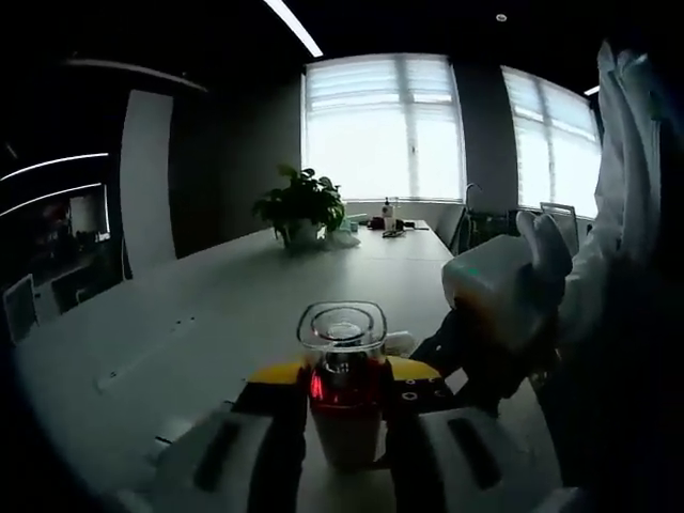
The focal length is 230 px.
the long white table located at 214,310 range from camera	16.7 in.
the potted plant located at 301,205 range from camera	34.1 in.
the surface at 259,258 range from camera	32.2 in.
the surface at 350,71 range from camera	79.6 in.
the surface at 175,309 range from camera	16.3 in.
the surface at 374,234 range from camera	46.5 in.
